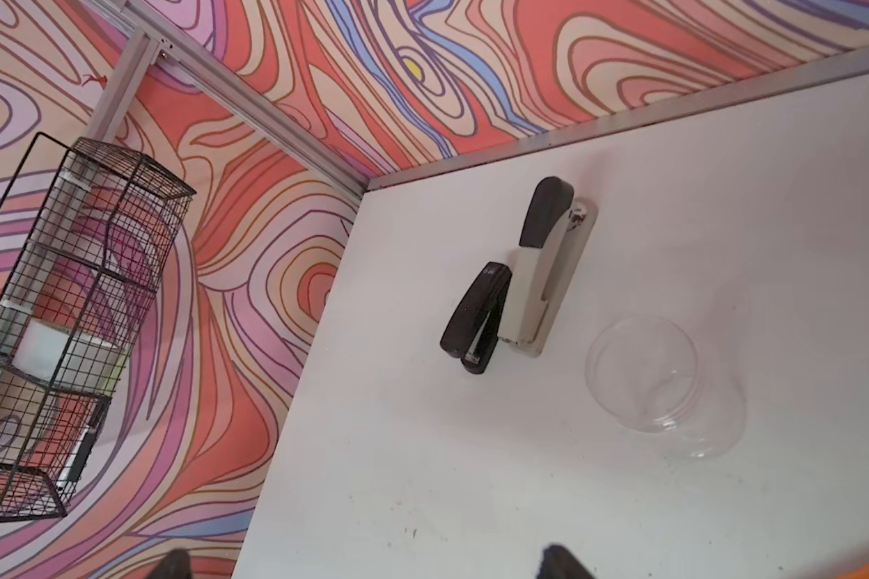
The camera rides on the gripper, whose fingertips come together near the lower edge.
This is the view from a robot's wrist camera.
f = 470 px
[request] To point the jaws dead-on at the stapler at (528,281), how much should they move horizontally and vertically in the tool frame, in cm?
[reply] Move 14.1 cm to the right and 8.4 cm down.
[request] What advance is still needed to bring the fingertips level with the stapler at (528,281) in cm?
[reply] Close to 33.1 cm.
